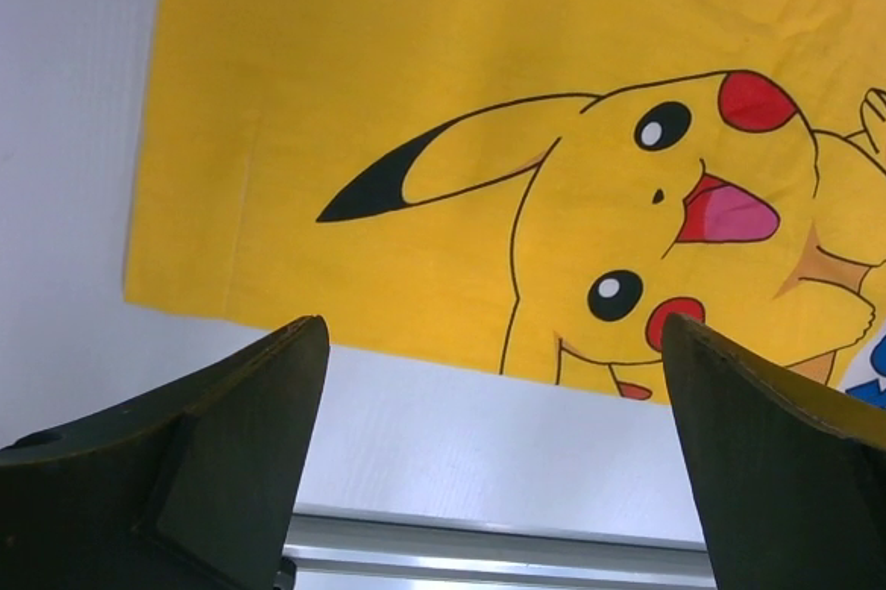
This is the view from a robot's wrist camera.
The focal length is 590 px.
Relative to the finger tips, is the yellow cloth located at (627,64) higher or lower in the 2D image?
higher
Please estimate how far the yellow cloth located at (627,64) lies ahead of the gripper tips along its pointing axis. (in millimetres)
148
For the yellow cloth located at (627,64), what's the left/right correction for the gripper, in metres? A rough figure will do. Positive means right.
0.06
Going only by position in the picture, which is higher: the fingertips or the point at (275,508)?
the fingertips
